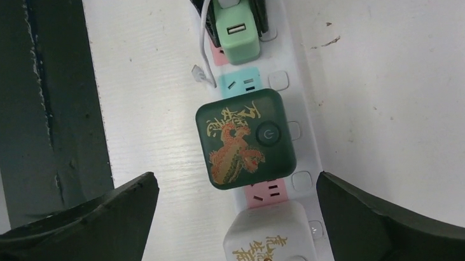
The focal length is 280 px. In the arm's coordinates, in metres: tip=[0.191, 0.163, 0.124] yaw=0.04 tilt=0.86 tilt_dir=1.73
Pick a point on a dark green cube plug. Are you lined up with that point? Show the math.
Dark green cube plug: at (242, 124)
Spot straight below the gripper: (241, 174)
Offset right in the image ≈ 0.000 m
Offset up in the image ≈ 0.031 m
Image right, in the arm's axes = (cos(yaw), sin(yaw)) = (cos(0.04), sin(0.04)) = (0.999, 0.040)
Image up, in the arm's axes = (-sin(yaw), cos(yaw)) = (-0.040, 0.999)
Move = offset right * image right + offset up * image up = 0.000 * (0.999, 0.040) + 0.031 * (-0.040, 0.999) = (-0.001, 0.031) m
New position = tip + move = (0.191, 0.163) + (-0.001, 0.031) = (0.190, 0.194) m
Distance to move = sqrt((-0.001)^2 + 0.031^2) = 0.031 m
Lined up (within 0.02 m)? 0.031 >= 0.02, so no
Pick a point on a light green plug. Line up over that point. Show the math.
Light green plug: at (235, 20)
Spot straight below the gripper: (241, 174)
Offset right in the image ≈ -0.006 m
Offset up in the image ≈ 0.099 m
Image right, in the arm's axes = (cos(yaw), sin(yaw)) = (cos(0.04), sin(0.04)) = (0.999, 0.040)
Image up, in the arm's axes = (-sin(yaw), cos(yaw)) = (-0.040, 0.999)
Move = offset right * image right + offset up * image up = -0.006 * (0.999, 0.040) + 0.099 * (-0.040, 0.999) = (-0.010, 0.099) m
New position = tip + move = (0.191, 0.163) + (-0.010, 0.099) = (0.181, 0.262) m
Distance to move = sqrt((-0.010)^2 + 0.099^2) = 0.100 m
Already lined up (within 0.02 m)? 0.100 >= 0.02, so no
